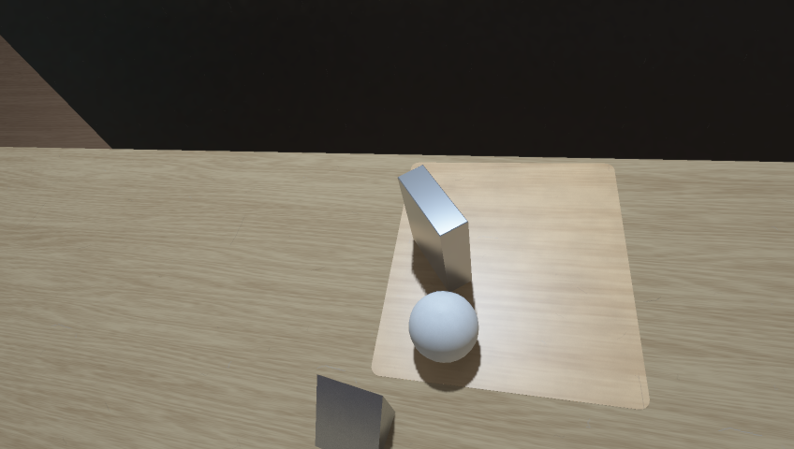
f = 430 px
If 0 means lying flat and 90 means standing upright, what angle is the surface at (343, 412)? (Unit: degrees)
50
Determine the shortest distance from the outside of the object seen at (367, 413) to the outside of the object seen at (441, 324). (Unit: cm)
5
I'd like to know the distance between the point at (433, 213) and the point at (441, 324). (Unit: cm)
10
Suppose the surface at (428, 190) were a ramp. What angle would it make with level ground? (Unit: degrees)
0
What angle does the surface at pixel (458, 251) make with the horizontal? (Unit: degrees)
90
